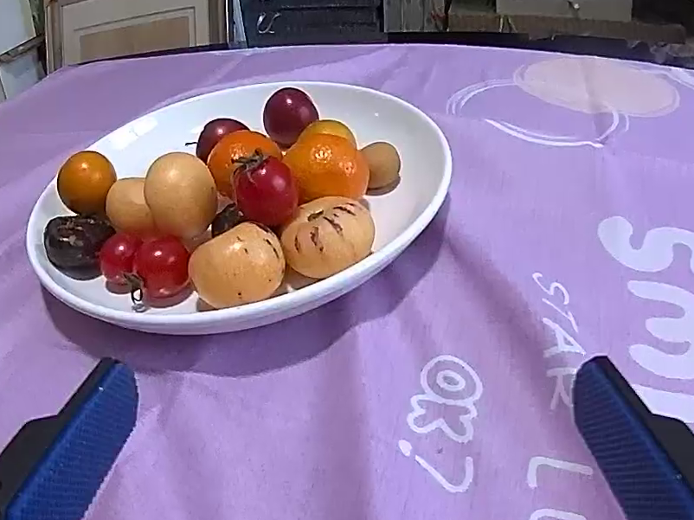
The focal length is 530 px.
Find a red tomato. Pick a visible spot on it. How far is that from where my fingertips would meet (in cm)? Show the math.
Where the fingertips would meet: at (357, 361), depth ≈ 12.9 cm
Red tomato: at (263, 182), depth ≈ 24.3 cm
Ahead = object depth - fingertip depth = 24.3 - 12.9 = 11.4 cm
Right of the fingertips ≈ -4.3 cm
Down from the fingertips ≈ -5.2 cm
Straight-line distance = √(ahead² + right² + down²) = √(11.4² + (-4.3)² + (-5.2)²) = 13.2 cm
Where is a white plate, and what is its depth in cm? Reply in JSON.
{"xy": [373, 115], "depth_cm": 36.9}
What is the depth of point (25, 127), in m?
0.53
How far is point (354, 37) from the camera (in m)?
1.37
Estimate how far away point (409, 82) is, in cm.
49.1
